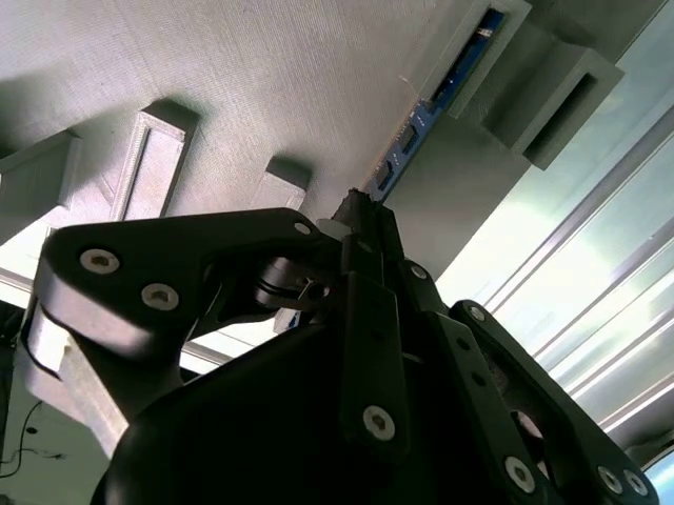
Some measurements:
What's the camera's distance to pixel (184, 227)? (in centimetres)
9.5
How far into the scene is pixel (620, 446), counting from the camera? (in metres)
0.256
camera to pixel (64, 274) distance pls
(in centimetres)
7.0
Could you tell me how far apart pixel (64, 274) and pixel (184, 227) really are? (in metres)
0.029
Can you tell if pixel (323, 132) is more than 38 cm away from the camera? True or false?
false
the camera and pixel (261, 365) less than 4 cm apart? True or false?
false
